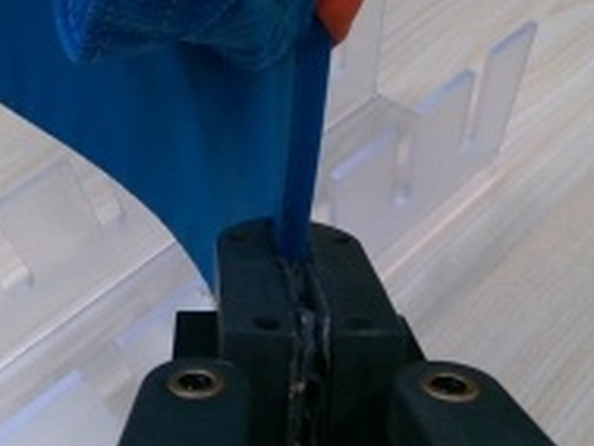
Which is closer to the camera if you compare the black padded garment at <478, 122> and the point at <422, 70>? This image doesn't seem to have a black padded garment in it.
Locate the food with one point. No food in view, so I can't say.
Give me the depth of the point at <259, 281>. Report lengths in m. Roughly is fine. 0.09 meters.
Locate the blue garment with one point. <190, 58>
